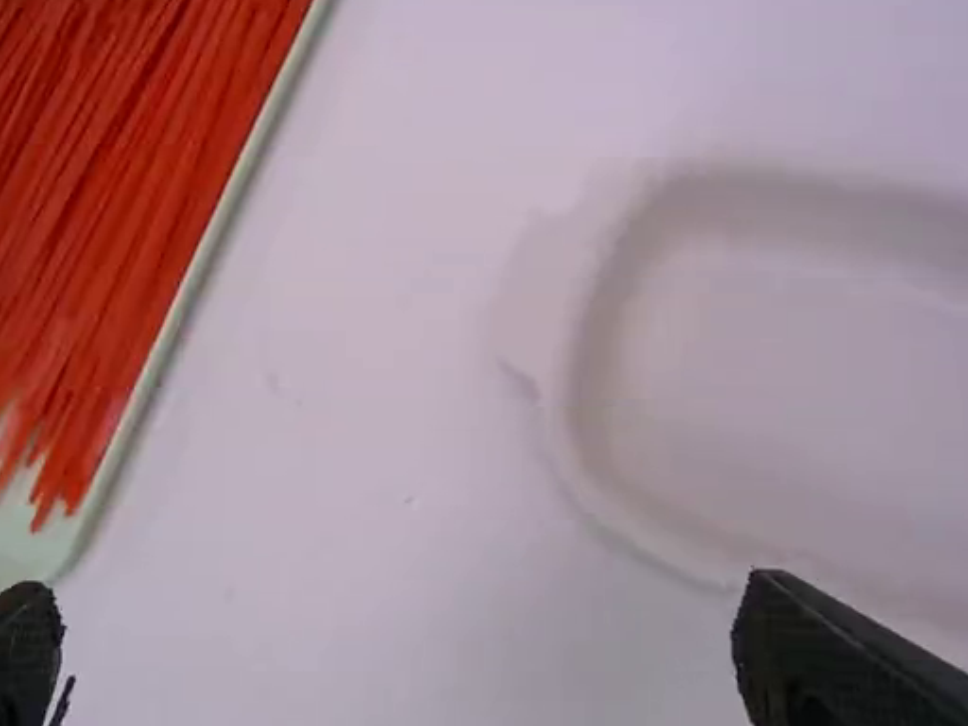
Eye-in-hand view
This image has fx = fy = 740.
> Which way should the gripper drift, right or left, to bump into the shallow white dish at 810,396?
right
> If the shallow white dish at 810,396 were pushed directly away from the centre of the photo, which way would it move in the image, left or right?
right
